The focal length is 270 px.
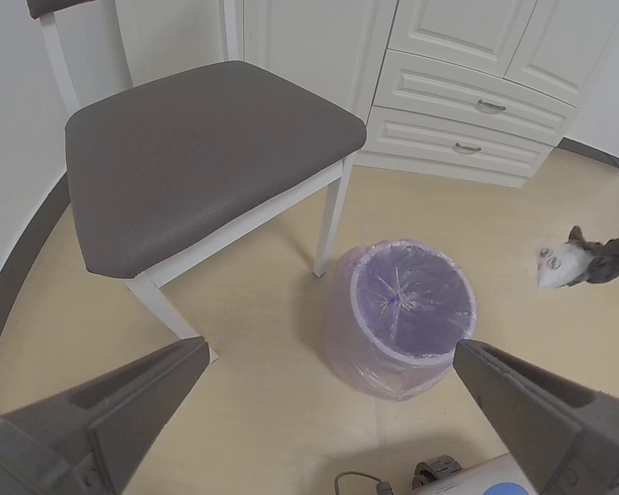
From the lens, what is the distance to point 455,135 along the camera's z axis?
2.701 ft

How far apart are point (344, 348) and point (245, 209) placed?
30.9cm

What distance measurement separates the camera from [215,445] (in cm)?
47.7

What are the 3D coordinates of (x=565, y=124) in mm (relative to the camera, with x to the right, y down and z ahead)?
(970, -434, 702)

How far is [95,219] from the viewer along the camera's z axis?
0.765ft

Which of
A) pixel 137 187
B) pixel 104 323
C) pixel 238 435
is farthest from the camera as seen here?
pixel 104 323

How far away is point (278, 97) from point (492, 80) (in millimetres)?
716

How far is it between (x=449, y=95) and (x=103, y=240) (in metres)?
0.913

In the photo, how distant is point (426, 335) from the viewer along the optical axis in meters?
0.458

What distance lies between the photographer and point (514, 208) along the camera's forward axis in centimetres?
93.9

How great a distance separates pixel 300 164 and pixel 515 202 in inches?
43.62

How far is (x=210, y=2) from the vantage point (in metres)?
0.519

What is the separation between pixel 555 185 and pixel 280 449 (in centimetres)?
163.3

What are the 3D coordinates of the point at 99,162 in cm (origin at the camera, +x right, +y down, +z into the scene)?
(-26.0, -9.5, 27.6)

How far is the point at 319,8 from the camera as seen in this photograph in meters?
0.534

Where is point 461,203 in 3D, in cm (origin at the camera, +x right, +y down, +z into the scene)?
(57.0, -15.7, 92.5)

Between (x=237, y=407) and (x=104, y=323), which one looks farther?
(x=104, y=323)

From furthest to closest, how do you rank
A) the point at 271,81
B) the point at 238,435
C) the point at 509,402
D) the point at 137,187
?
the point at 238,435 → the point at 271,81 → the point at 137,187 → the point at 509,402

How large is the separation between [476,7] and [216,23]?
713mm

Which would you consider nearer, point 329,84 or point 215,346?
point 215,346

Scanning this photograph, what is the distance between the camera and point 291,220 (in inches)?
32.02

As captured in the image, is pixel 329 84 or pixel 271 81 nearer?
pixel 271 81

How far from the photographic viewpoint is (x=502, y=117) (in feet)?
2.395
